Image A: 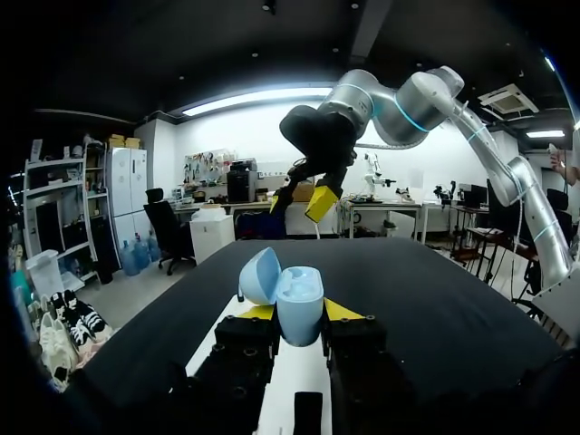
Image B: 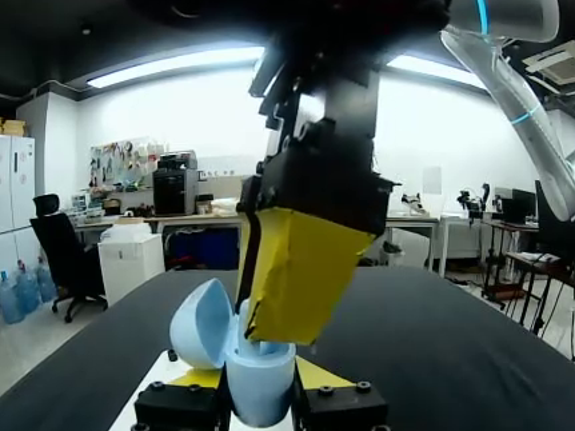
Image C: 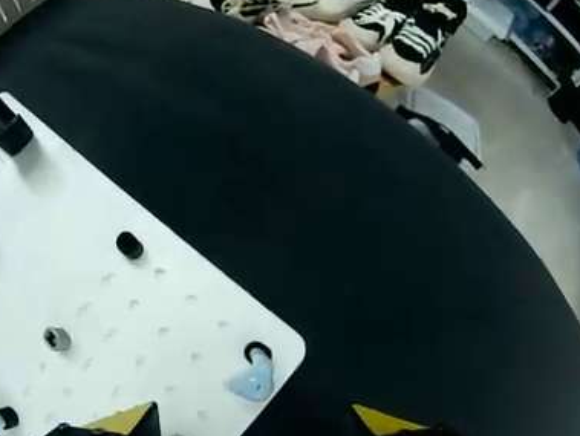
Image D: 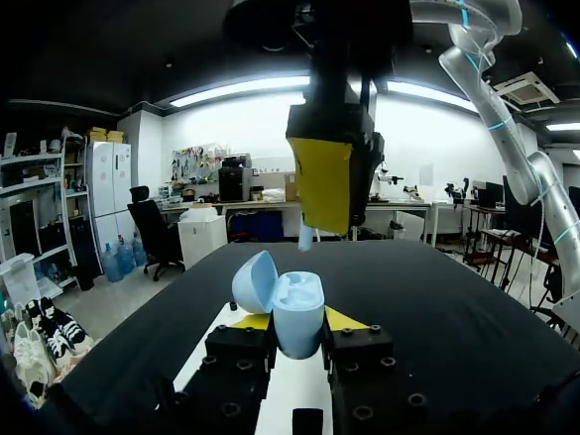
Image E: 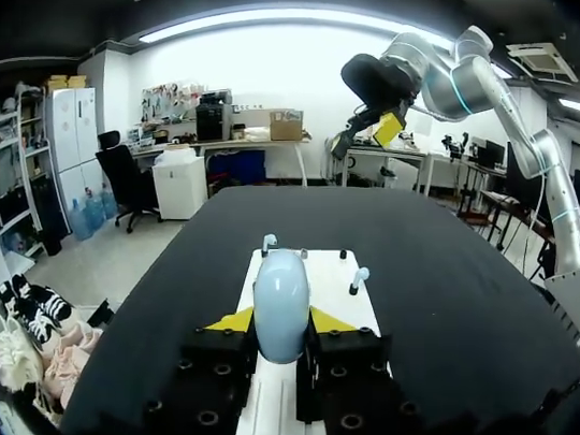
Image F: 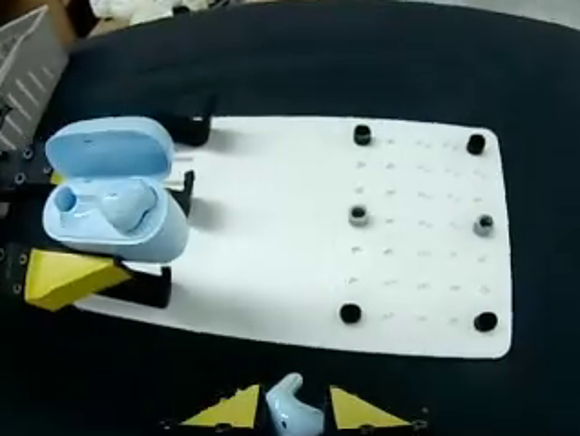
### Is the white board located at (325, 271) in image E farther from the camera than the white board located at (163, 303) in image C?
Yep

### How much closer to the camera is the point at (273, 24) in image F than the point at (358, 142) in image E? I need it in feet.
6.3 feet

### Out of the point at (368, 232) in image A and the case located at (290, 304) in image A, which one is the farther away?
The point at (368, 232) in image A

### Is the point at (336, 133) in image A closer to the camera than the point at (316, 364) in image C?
Nope

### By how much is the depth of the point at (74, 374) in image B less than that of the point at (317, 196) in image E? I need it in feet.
1.3 feet

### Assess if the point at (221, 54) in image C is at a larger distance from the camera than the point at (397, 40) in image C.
Nope

